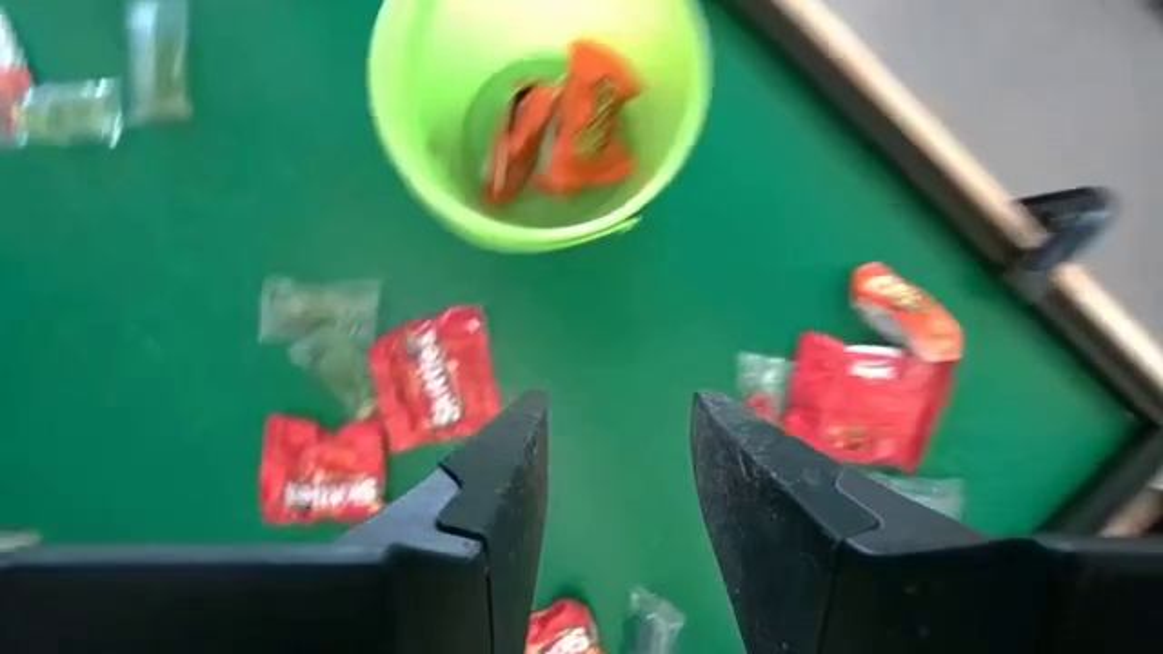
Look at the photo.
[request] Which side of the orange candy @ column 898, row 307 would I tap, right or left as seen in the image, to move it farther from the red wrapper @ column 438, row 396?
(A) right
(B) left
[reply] (B) left
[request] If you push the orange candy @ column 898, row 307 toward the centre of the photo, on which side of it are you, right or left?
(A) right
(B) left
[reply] (A) right
